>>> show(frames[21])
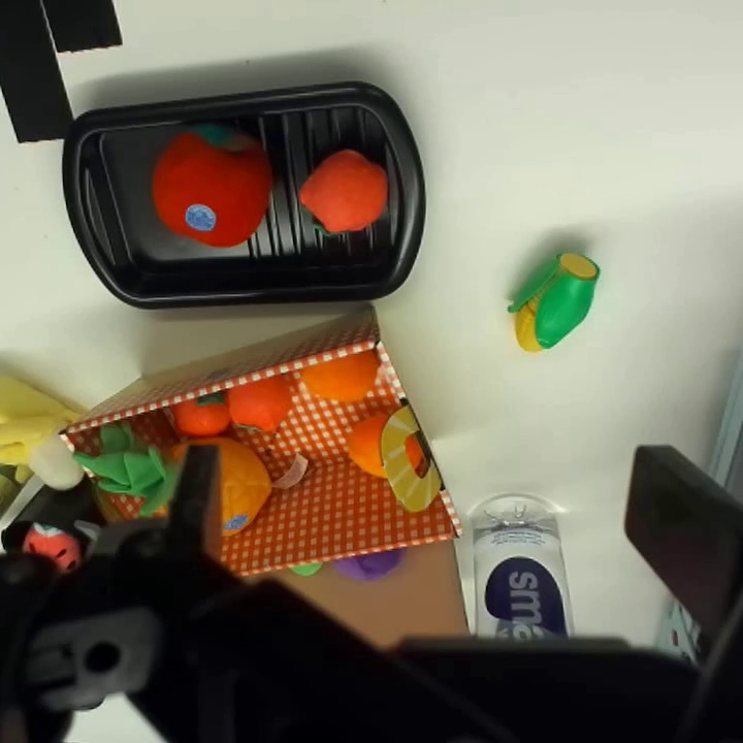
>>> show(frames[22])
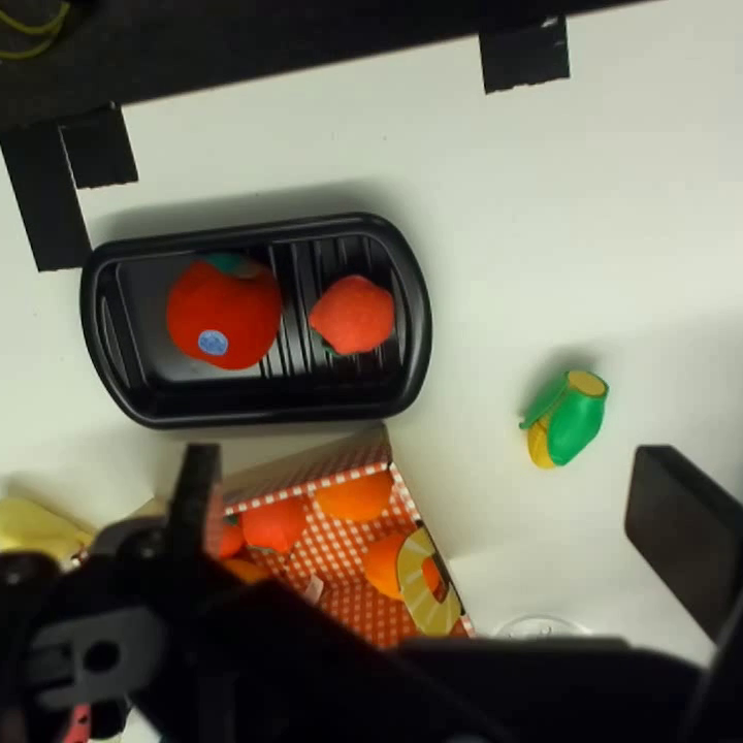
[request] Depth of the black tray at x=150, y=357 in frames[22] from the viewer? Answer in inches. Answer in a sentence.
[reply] Looking through the camera, the black tray at x=150, y=357 in frames[22] is about 24.0 in away.
